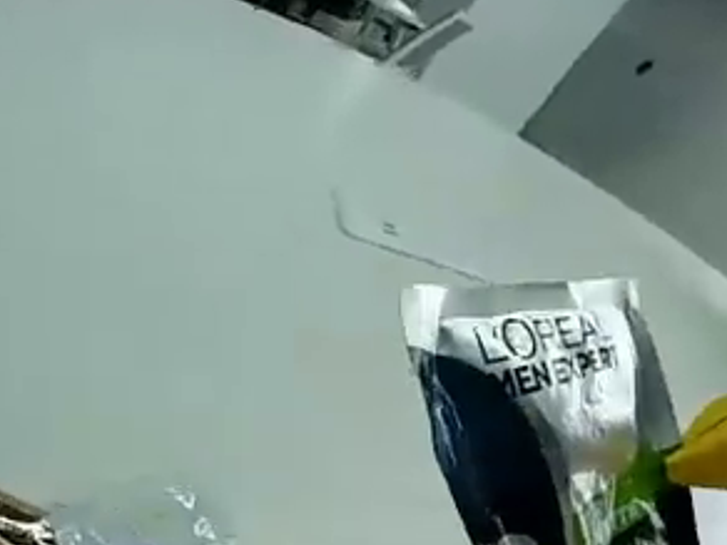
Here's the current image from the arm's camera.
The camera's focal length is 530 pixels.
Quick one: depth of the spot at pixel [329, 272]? 315mm
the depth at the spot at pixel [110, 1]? 491mm
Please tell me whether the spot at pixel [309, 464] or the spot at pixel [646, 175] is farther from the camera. the spot at pixel [646, 175]
